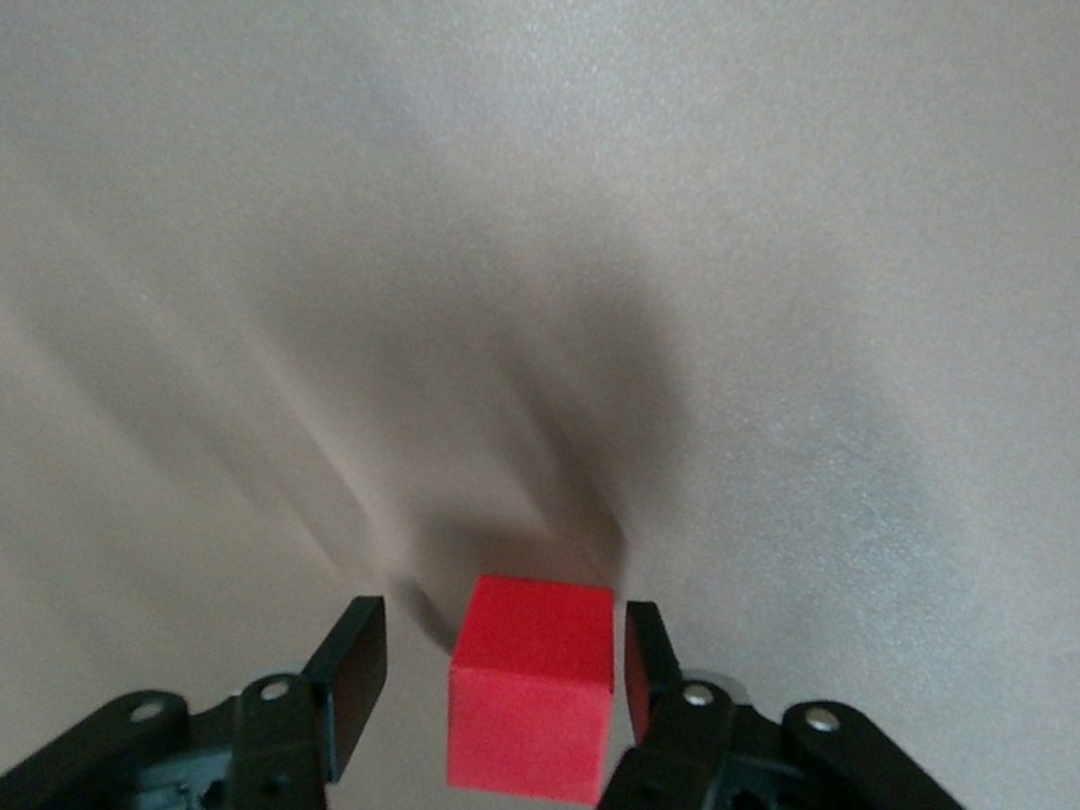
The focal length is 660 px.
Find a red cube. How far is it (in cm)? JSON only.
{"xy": [532, 706], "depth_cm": 12.9}
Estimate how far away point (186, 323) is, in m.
0.145
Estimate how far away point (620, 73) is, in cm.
12.2
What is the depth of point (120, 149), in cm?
13.4
